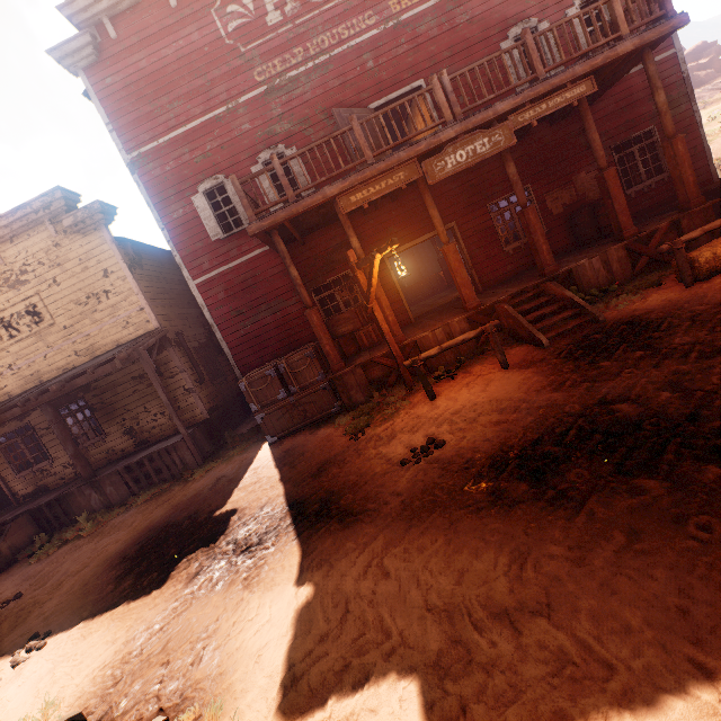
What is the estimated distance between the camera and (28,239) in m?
10.9

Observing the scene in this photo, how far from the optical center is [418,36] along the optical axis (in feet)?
33.8

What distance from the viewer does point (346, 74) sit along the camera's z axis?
1043 cm

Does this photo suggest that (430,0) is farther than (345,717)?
Yes

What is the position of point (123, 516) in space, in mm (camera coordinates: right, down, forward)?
(-5915, 3892, 8992)

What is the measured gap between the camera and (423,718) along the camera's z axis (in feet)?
6.80

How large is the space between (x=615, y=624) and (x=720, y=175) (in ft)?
91.2

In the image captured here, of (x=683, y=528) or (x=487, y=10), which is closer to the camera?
(x=683, y=528)

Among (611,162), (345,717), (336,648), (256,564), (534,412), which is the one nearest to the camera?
(345,717)

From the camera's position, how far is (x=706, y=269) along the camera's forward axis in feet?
21.4

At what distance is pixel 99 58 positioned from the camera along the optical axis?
33.7 feet

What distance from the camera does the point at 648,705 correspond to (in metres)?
1.72

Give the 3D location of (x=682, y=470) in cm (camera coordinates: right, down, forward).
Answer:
(260, 89, 291)

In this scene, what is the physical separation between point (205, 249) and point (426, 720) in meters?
11.8

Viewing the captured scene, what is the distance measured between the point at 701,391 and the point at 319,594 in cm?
432

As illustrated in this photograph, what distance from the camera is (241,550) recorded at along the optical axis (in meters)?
4.78

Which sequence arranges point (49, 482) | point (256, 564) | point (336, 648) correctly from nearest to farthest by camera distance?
point (336, 648) < point (256, 564) < point (49, 482)

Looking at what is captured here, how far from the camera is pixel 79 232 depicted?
35.6 feet

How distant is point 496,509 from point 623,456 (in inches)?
49.8

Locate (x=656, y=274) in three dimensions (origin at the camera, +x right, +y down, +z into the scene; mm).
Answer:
(6447, -1879, 7859)

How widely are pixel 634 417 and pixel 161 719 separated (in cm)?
495

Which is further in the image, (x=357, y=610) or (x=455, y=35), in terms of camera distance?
(x=455, y=35)

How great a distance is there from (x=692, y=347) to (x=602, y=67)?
6809mm
